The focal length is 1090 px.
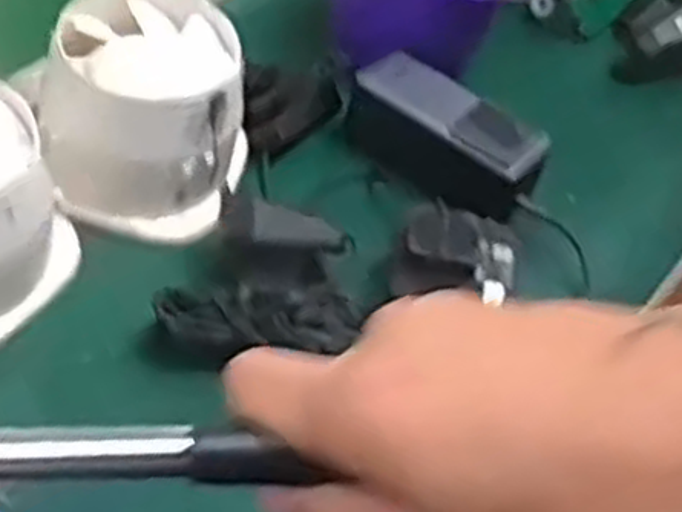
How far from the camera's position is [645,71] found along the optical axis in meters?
0.879

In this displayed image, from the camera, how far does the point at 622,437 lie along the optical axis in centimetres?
24.6

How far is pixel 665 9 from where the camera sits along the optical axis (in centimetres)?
86.2

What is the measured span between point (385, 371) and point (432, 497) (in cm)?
2.9

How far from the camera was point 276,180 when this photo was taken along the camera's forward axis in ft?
2.417

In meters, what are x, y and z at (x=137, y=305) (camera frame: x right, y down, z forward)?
(-0.117, 0.027, 0.618)

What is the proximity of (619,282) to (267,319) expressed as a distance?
0.374 metres

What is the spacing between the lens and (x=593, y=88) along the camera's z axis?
0.889 metres

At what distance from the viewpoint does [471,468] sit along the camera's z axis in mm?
253

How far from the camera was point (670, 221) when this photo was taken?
879 millimetres

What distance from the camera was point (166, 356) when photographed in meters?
0.598

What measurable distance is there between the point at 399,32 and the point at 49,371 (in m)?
0.340

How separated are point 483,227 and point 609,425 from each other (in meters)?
0.410

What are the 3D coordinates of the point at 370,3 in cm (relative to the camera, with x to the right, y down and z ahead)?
(1.9, -17.8, 75.6)

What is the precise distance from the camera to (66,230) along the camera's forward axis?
0.658 m

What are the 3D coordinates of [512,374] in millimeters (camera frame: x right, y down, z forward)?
(37, 25, 252)
